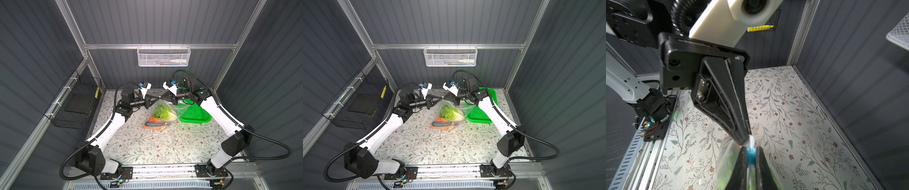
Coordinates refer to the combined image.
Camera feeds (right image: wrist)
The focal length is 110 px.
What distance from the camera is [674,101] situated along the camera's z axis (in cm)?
53.1

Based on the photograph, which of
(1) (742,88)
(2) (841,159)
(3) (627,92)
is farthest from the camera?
(2) (841,159)

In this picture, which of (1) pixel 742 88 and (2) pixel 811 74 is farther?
(2) pixel 811 74

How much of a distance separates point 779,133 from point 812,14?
1.961 ft

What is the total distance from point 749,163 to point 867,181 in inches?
20.68

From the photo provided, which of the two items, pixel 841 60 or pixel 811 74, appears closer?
pixel 841 60

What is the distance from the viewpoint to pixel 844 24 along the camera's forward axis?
0.42 metres

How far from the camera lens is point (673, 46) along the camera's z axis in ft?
0.28

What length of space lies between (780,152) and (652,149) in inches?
18.97

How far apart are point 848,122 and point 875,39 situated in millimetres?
301

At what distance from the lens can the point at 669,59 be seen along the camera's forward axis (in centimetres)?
8.8

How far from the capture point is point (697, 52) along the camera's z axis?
9.5 cm

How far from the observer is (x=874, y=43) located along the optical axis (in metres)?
0.34

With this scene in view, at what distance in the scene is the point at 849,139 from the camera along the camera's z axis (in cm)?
45.7

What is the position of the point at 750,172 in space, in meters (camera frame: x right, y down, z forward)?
(-0.001, 0.058, 0.081)

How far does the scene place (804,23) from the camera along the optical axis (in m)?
0.61

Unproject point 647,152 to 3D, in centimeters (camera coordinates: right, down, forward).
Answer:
(-38.6, 20.8, 39.2)
